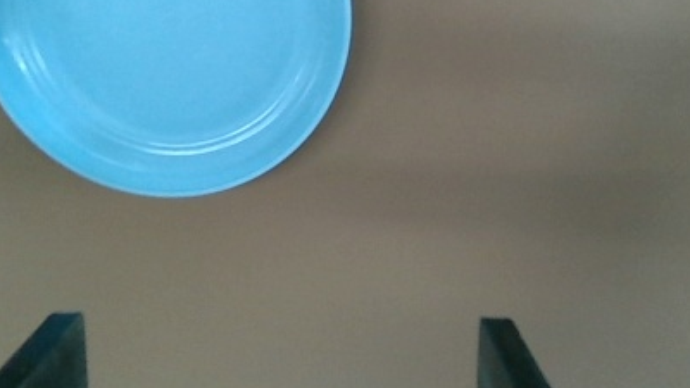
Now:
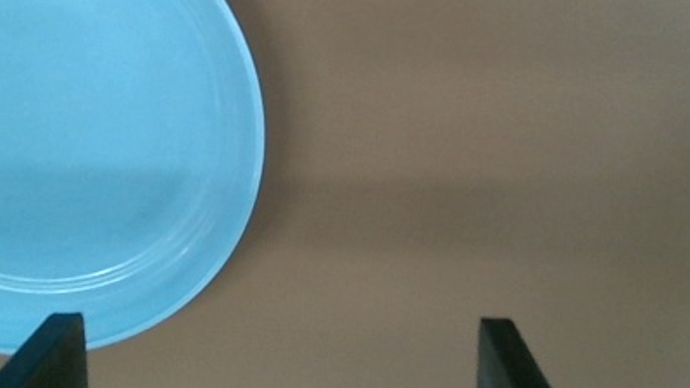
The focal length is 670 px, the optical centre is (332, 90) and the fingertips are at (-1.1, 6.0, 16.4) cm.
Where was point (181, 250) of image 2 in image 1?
[274, 124]
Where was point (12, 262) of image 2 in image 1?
[144, 131]
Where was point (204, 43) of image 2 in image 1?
out of view
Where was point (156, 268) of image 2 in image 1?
[252, 139]
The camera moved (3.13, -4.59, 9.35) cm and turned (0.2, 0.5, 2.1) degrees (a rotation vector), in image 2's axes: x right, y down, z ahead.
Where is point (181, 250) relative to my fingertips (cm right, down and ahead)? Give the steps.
In image 1: (274, 124)
Lens distortion: small
Corrected for the turn = (274, 124) rotated by (-0.2, -0.5, -2.1) degrees = (269, 129)
Parallax in y = 129 - 250 = -121 px
Pixels from centre = 129 - 90 = 39 px
Depth = (focal length × move down - pixels from centre × move ahead) / parallax = (670 × (-4.59) - 39 × 9.35) / (-121) = (-3075.3 - 364.65) / (-121) = -3439.95 / (-121) = 28.4 cm
Right of the camera = (x - centre x) × depth / focal length = (181 - 332) × 28.4 / 670 = -6.4 cm
Down from the camera = (y - centre y) × depth / focal length = (250 - 90) × 28.4 / 670 = 6.8 cm
Offset = (right, down, depth) - fingertips = (-6.4, 6.8, 28.4) - (-1.1, 6.0, 16.4) = (-5.3, 0.8, 12.0) cm
Between the fingers? no
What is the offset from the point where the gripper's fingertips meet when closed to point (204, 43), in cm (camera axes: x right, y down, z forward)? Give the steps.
In image 1: out of view, so can't triangulate
Depth ≈ 25.9 cm
Right of the camera = (x - centre x) × depth / focal length = (204 - 332) × 25.9 / 670 = -4.9 cm
Down from the camera = (y - centre y) × depth / focal length = (43 - 90) × 25.9 / 670 = -1.8 cm
Offset = (right, down, depth) - fingertips = (-4.9, -1.8, 25.9) - (-1.1, 6.0, 16.4) = (-3.8, -7.8, 9.5) cm
Between the fingers? no
